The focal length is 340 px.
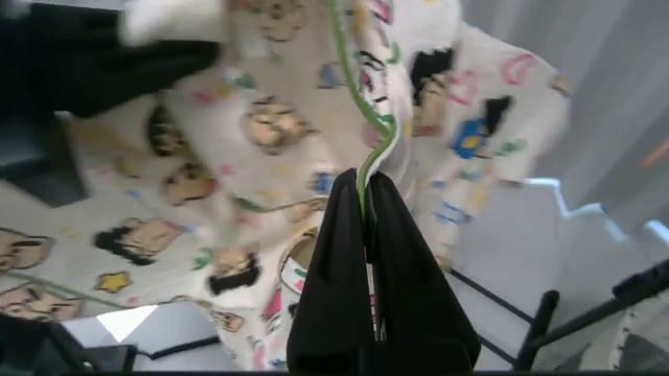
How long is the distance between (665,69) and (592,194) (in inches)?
18.21

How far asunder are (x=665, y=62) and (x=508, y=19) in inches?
15.55

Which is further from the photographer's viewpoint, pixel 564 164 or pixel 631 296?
pixel 564 164

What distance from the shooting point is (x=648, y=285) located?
0.581 metres

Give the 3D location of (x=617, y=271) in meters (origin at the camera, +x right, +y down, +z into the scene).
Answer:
(0.962, 0.277, 1.118)

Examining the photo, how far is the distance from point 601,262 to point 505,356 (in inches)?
19.64

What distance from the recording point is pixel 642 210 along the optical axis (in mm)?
1114

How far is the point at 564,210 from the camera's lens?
1245 mm

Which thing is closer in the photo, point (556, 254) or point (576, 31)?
point (576, 31)

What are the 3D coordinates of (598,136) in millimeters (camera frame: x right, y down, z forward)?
(845, -165, 1052)

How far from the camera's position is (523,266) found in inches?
45.40

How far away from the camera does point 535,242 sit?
119.7cm

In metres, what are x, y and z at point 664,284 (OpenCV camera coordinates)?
(0.559, 0.161, 0.558)

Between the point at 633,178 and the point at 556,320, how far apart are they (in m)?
0.515

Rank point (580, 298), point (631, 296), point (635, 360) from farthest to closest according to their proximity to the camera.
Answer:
point (580, 298), point (635, 360), point (631, 296)

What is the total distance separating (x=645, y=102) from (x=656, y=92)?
0.038 meters

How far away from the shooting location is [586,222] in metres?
1.215

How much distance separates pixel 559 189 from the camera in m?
1.283

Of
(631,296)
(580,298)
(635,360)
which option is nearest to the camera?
(631,296)

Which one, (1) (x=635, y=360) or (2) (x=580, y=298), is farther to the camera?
(2) (x=580, y=298)

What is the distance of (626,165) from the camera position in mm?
1032

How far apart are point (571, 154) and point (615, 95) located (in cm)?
25.7

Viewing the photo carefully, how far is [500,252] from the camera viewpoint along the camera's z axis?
118.8 cm
